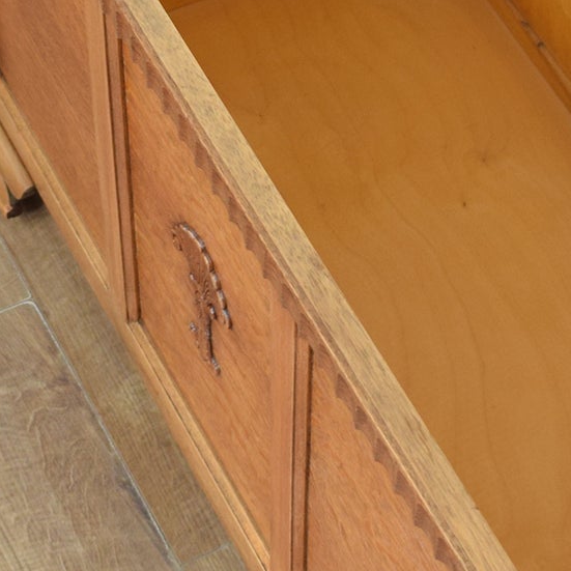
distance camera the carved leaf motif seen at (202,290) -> Around 1.980 m.
